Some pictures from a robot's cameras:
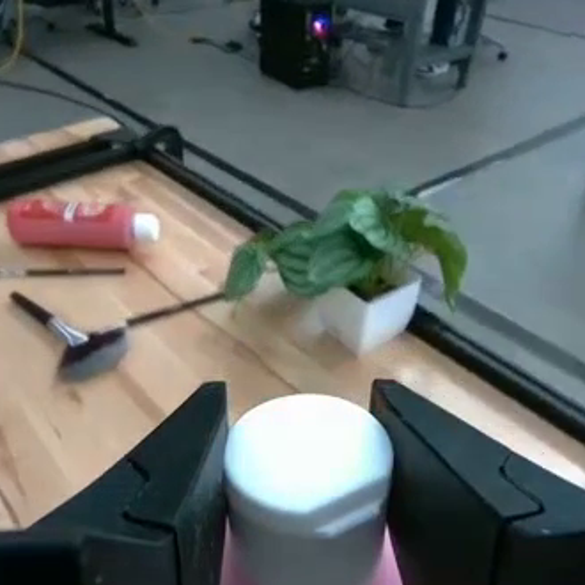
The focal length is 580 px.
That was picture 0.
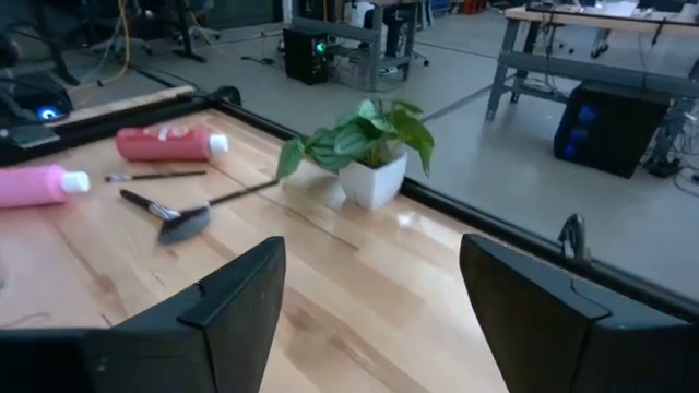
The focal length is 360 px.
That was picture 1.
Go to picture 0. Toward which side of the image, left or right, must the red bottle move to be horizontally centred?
Right
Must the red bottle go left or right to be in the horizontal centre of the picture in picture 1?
Right
